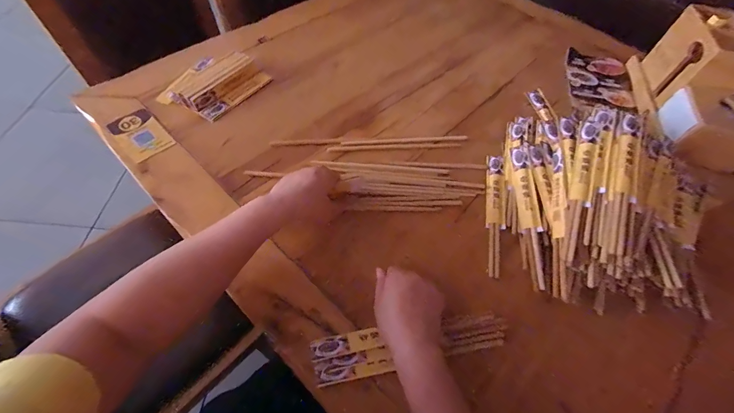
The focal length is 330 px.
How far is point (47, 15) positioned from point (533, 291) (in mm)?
1244

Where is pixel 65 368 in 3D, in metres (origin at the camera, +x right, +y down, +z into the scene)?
(-0.224, 0.120, 0.244)

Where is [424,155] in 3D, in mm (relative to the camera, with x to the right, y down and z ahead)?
(106, -94, 606)

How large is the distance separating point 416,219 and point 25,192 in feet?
6.650

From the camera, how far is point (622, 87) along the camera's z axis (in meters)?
0.775

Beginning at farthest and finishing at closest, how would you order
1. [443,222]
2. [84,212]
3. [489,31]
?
[84,212], [489,31], [443,222]

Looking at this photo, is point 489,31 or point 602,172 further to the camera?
point 489,31

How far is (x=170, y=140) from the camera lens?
593 millimetres

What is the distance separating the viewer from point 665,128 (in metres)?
0.631

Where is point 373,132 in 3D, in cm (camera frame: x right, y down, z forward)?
(1.3, -14.6, 64.4)

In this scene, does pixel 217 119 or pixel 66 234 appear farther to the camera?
pixel 66 234

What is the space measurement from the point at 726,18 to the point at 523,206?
562mm

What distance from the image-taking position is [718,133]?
64.1cm

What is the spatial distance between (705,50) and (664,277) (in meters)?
0.481

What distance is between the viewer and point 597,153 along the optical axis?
0.487m

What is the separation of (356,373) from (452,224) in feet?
0.869

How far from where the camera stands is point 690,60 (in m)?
0.642

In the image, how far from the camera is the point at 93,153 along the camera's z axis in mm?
1894

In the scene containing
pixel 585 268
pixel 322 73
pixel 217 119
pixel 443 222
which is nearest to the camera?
pixel 585 268

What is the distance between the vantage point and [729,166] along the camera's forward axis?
2.038 ft

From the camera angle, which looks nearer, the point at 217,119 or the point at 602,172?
the point at 602,172

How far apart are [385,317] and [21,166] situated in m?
2.068

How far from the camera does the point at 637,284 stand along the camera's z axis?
1.507ft
